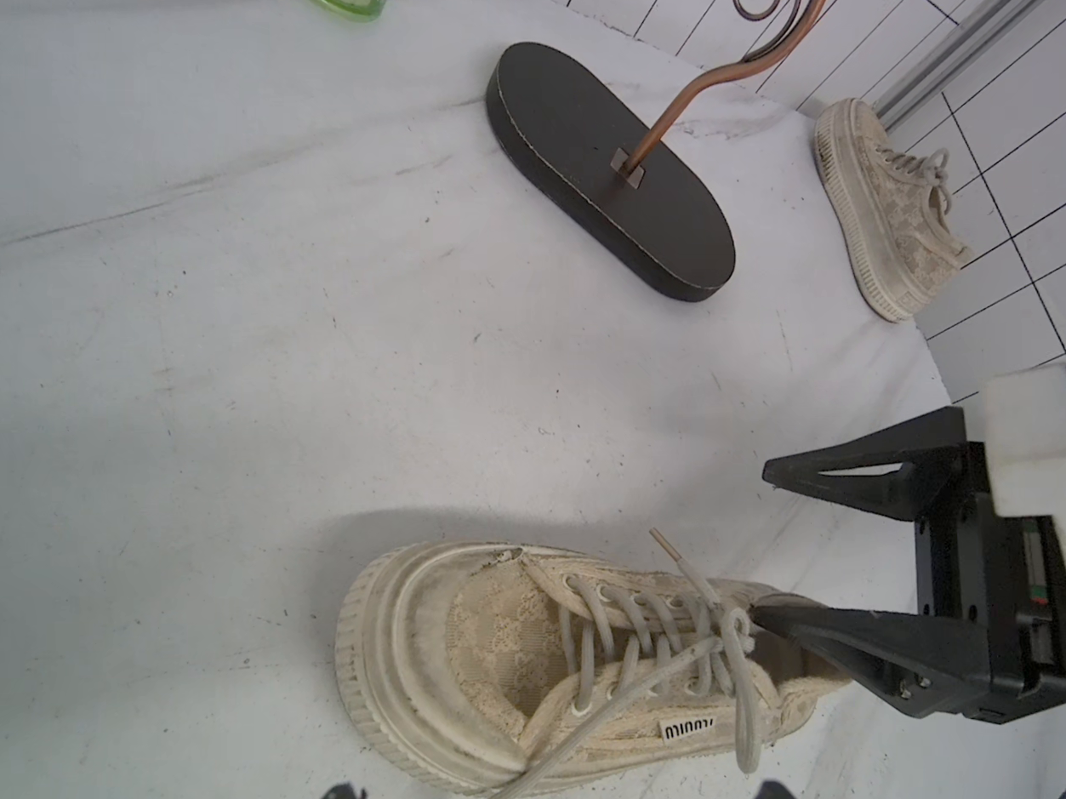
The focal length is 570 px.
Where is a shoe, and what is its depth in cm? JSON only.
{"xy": [892, 198], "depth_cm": 57.9}
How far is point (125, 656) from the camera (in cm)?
19.7
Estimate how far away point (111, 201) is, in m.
0.24
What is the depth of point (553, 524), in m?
0.31
